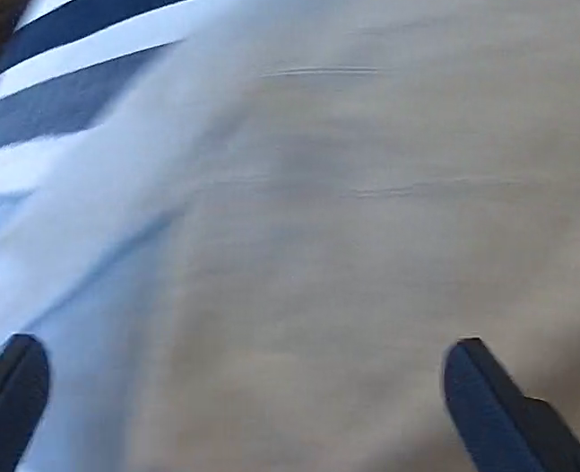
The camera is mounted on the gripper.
whats closer to the camera pixel (539, 456) or pixel (333, 297)
pixel (539, 456)
What's the depth to pixel (362, 144)?
34.2 cm
What's the depth to pixel (440, 176)?
30.8 cm
please estimate depth for pixel (131, 446)
33.8 cm
Can you tell how far pixel (90, 247) is from the camera?
44.4 cm
Say the depth of pixel (389, 471).
25.2 cm
If I drew a straight line from pixel (90, 247) to pixel (539, 456), how long would it be?
42.1 cm
